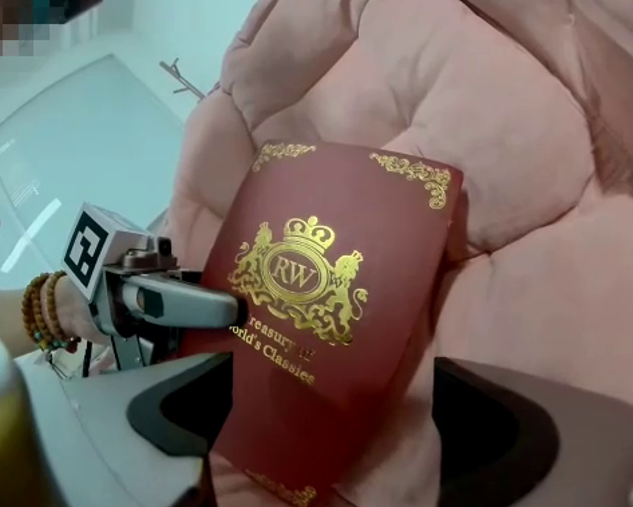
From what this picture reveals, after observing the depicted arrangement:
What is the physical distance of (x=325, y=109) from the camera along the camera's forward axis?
0.732 ft

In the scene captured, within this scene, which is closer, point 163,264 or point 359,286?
point 359,286

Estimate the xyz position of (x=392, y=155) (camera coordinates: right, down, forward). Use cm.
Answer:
(5.2, -6.8, 12.7)

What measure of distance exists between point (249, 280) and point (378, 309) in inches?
3.65

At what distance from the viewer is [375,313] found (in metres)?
0.110

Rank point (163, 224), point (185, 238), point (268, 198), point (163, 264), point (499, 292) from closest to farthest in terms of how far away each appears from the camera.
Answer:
point (499, 292) < point (268, 198) < point (163, 264) < point (185, 238) < point (163, 224)

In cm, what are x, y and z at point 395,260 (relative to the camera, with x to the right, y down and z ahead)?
(4.6, 0.4, 11.2)

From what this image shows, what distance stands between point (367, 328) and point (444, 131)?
0.498 feet

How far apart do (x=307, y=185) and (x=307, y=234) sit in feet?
0.129

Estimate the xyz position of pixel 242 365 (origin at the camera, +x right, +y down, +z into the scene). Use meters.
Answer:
(-0.055, 0.081, 0.132)

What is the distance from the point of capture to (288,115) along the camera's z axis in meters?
0.275

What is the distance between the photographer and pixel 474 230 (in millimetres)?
121

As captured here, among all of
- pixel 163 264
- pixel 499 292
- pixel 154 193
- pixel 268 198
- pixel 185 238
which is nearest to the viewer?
pixel 499 292

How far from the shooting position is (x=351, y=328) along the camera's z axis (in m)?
0.113

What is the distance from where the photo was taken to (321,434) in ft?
0.334

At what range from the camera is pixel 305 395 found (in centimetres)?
11.2

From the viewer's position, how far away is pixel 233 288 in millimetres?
150

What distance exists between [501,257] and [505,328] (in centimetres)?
5.8

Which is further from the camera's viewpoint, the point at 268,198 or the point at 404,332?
the point at 268,198

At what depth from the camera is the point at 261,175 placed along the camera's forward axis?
16.7cm

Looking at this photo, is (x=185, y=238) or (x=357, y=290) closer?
(x=357, y=290)

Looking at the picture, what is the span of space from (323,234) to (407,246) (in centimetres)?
5.4
